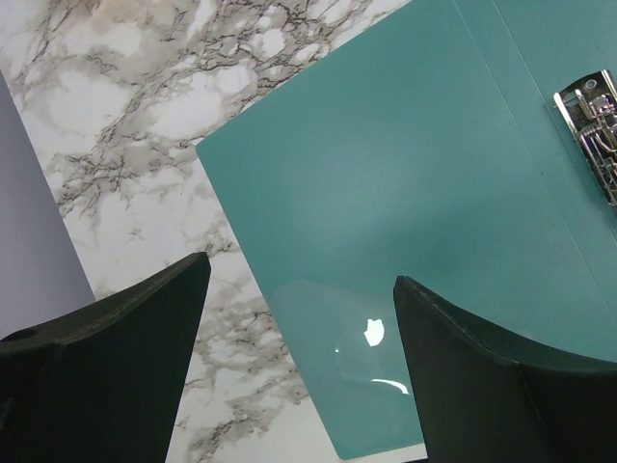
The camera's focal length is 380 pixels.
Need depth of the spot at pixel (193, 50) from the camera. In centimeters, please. 33.0 centimeters
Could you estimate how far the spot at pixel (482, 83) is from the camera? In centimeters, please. 25.8 centimeters
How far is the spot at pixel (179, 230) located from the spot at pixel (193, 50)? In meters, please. 0.161 meters
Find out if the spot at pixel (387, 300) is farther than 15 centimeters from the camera yes
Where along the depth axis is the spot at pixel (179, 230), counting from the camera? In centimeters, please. 35.6 centimeters
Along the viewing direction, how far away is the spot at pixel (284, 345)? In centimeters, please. 33.3 centimeters
